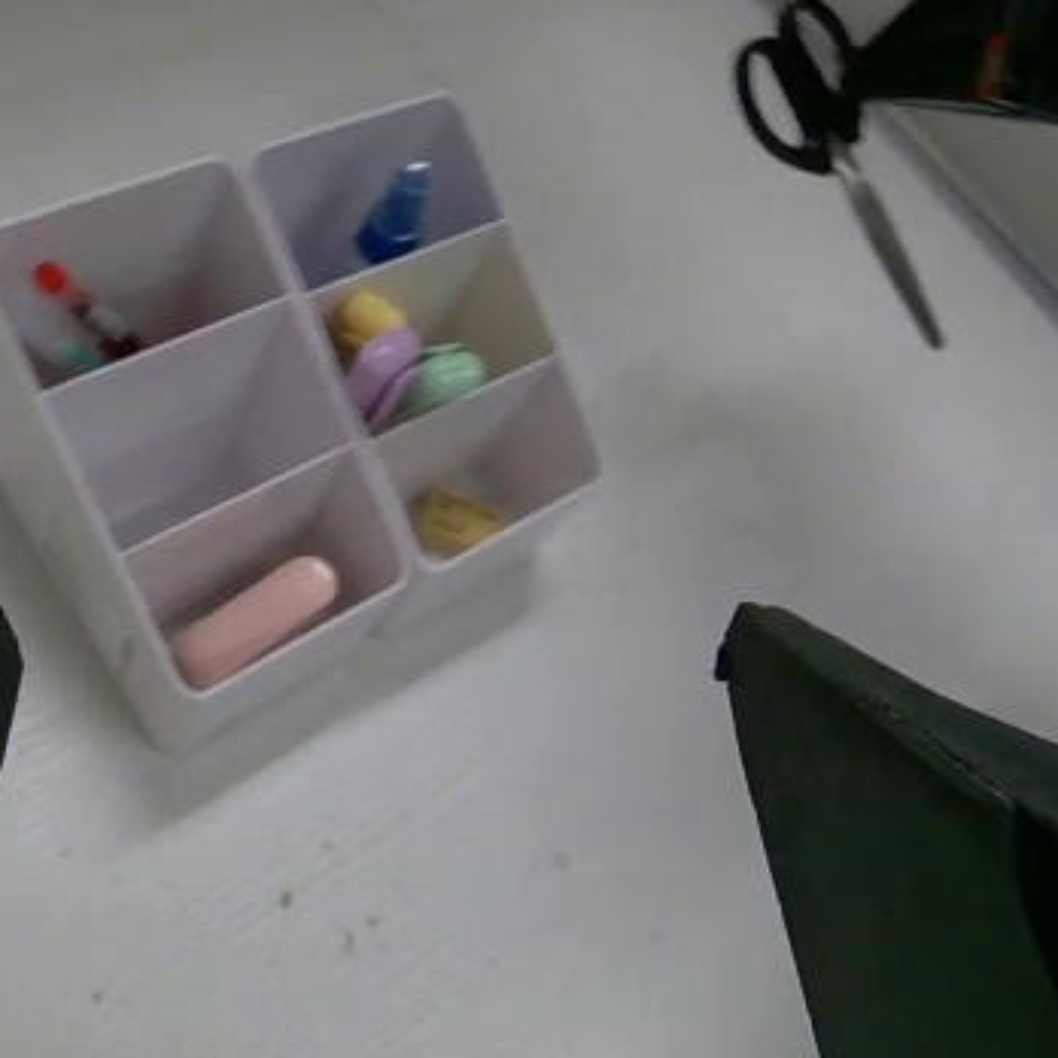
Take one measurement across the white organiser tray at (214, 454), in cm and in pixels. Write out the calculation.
Real size ≈ 20.6 cm
Opposite edges: (23, 516), (538, 314)
Size in the image = √((538 - 23)² + (516 - 314)²) = 553 px
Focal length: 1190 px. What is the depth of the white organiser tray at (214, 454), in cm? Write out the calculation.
Depth = focal length · real size / size in the image = 1190 · 20.6 / 553 = 44.3 cm
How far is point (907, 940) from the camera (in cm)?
9.8
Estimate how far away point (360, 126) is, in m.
0.43
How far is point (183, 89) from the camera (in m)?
0.59
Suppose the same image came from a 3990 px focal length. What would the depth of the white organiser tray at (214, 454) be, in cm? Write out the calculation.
Depth = focal length · real size / size in the image = 3990 · 20.6 / 553 = 148.6 cm
